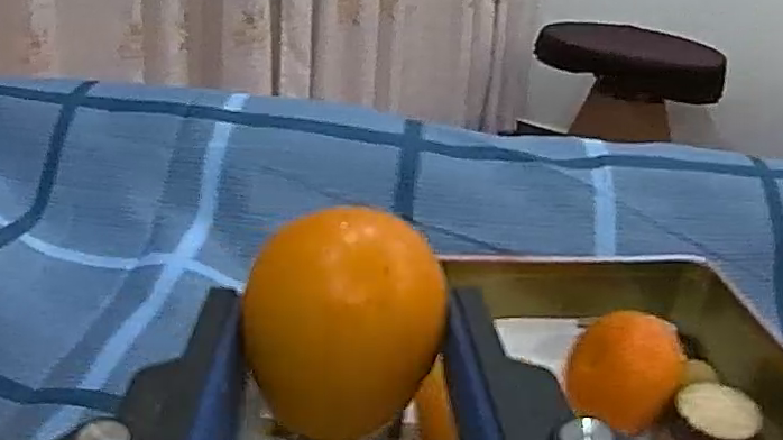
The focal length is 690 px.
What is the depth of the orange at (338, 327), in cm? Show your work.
Physical span ≈ 3.2 cm
Endpoints: (242, 327), (443, 327)
Apparent span = 443 − 242 = 201 px
Depth = focal length × physical span ÷ apparent span = 690 × 3.2 ÷ 201 = 11.0 cm
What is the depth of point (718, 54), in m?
1.895
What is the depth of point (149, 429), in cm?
7.8
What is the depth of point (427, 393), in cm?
22.4
